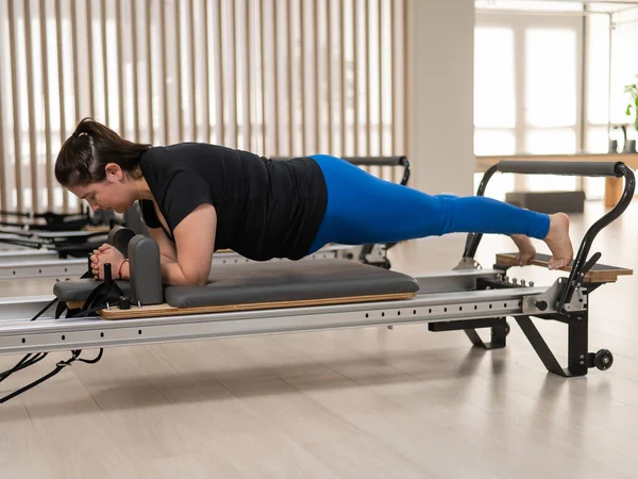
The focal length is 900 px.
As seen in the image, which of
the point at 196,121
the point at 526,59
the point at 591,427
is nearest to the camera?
the point at 591,427

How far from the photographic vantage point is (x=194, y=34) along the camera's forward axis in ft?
20.5

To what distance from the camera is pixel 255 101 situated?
21.1ft

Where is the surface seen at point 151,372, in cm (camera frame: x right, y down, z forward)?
(-49, 39, 267)

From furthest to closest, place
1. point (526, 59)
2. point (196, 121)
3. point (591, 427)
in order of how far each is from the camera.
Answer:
point (526, 59) > point (196, 121) > point (591, 427)

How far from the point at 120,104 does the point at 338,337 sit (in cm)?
355

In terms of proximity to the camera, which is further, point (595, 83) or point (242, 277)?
point (595, 83)

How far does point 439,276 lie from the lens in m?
2.69

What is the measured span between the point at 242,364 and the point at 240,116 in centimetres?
392

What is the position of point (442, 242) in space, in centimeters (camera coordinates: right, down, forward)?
(85, 2, 620)

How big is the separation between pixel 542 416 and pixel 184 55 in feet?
15.4

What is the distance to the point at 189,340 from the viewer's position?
84.9 inches

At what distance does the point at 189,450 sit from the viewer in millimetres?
1925

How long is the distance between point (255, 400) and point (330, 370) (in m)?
0.37

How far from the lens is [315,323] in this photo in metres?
2.24

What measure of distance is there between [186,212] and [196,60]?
4.34 meters

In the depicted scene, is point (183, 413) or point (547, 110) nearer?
point (183, 413)

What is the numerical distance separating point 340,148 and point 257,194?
4.43 metres

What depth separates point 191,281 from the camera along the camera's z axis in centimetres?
222

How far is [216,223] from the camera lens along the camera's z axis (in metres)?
2.20

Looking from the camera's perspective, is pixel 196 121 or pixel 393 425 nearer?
pixel 393 425

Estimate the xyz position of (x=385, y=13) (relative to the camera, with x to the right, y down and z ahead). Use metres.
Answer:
(0.49, -1.65, 6.60)

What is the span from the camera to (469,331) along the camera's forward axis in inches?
117
